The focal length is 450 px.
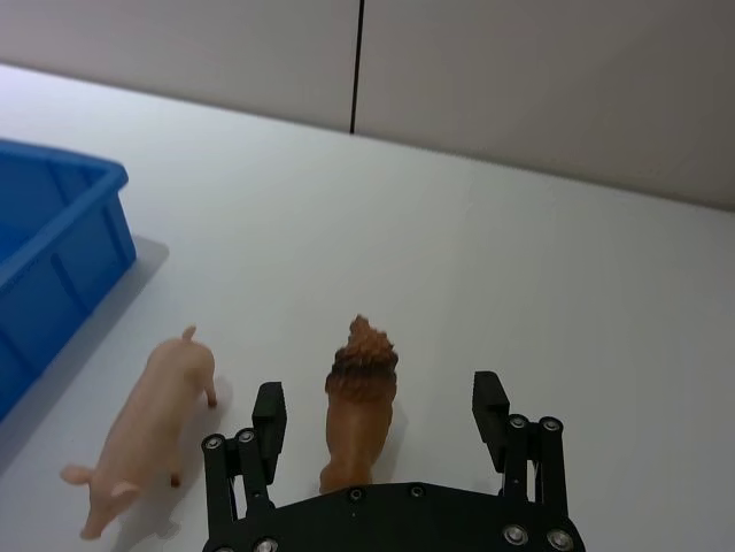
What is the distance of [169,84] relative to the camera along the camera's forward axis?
19.95 inches

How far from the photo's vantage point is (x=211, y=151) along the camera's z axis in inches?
17.29

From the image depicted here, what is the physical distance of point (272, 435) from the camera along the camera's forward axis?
0.500ft

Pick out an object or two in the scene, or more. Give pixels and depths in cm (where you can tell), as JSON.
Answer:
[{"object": "lion", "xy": [362, 366]}, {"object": "counter", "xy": [517, 254], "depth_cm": 36.5}]

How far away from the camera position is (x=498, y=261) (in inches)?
14.07

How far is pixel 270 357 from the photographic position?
276mm

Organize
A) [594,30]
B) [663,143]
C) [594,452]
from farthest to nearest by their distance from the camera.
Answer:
[663,143]
[594,30]
[594,452]

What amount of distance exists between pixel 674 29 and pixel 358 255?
0.315m

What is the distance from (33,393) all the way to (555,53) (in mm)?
460

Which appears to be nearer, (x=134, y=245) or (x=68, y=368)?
(x=68, y=368)

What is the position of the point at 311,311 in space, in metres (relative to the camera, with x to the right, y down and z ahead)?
(-0.036, 0.023, 0.305)

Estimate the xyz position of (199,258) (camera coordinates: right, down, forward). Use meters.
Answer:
(-0.122, -0.014, 0.332)

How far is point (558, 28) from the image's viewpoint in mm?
382

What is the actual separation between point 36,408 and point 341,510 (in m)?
0.215

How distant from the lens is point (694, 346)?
0.309 metres

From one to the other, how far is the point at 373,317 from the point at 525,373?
103 mm

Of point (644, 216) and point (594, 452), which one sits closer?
point (594, 452)

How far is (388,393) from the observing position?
0.205 meters
